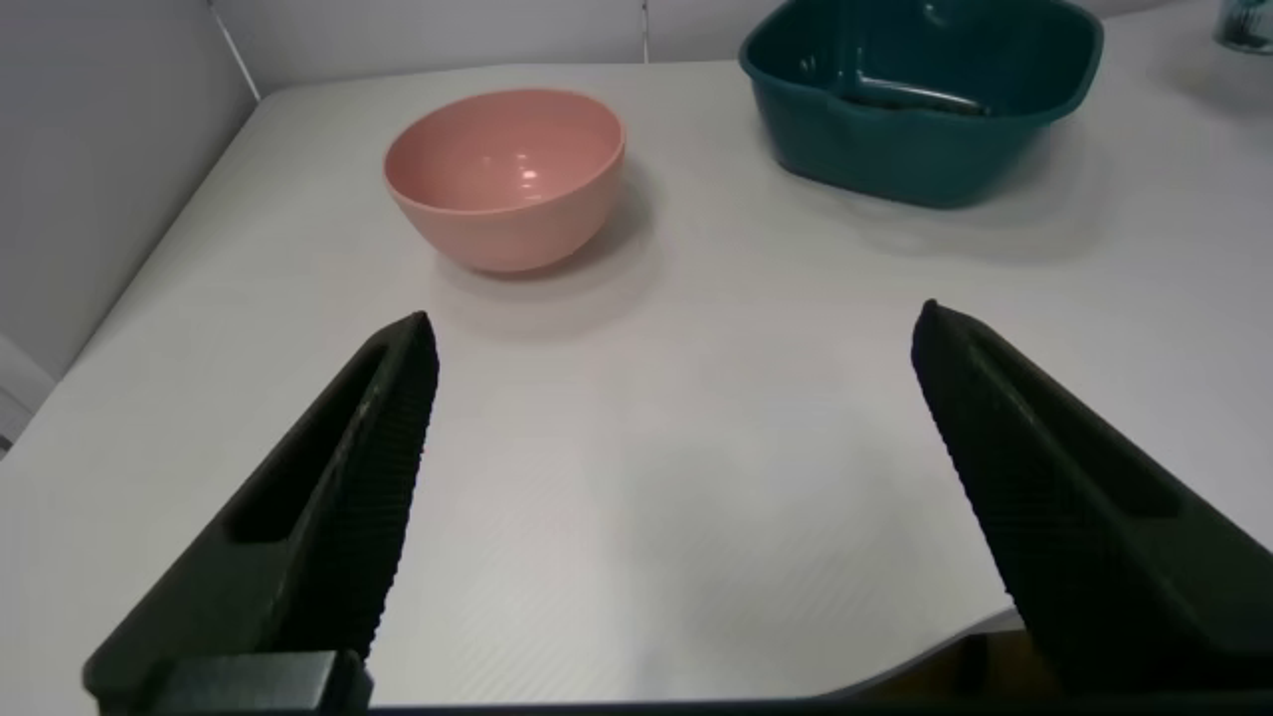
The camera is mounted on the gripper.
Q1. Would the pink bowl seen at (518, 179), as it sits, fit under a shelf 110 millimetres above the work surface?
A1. Yes

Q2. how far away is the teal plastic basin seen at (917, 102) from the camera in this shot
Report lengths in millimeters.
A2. 517 millimetres

